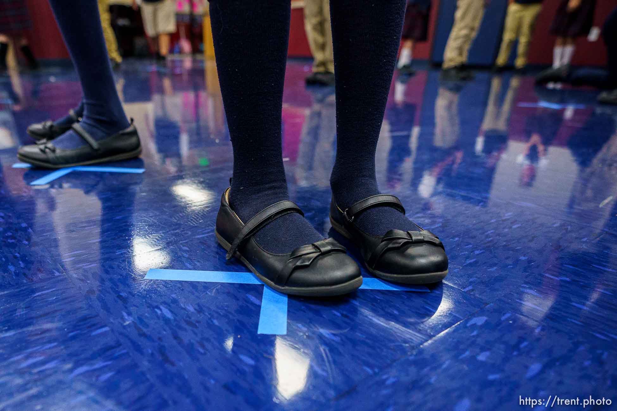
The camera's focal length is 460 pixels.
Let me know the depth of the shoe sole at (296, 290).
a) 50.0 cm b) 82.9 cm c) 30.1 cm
a

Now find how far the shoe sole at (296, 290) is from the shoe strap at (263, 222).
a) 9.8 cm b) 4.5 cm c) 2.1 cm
a

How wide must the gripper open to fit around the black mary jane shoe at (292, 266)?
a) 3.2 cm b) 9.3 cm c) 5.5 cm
b

